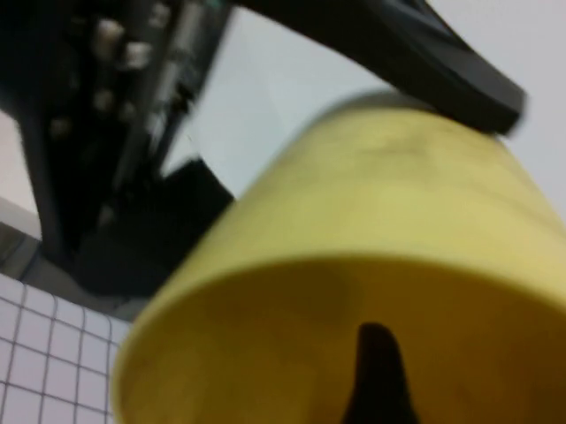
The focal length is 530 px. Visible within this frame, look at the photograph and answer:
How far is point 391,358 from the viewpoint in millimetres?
97

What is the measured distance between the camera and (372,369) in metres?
0.092

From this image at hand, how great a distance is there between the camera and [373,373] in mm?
90

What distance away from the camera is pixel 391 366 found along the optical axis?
3.68 inches

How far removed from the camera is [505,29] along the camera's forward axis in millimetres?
557
